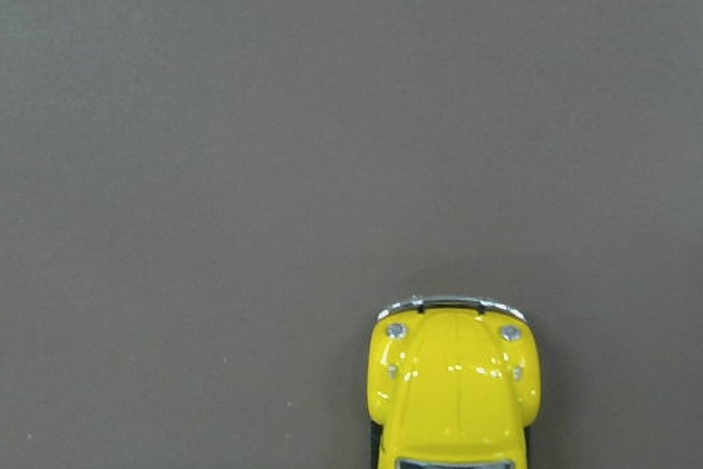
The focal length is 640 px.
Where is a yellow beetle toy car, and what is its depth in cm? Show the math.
Position in the image: (454, 360)
Endpoints: (368, 407), (539, 407)
Span in the image = 539 - 368 = 171 px
Physical span ≈ 4.7 cm
Distance = focal length * physical span / span in the image = 640 * 4.7 / 171 = 17.6 cm
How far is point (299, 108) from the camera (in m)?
0.20
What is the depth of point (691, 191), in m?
0.20
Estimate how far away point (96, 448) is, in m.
0.20
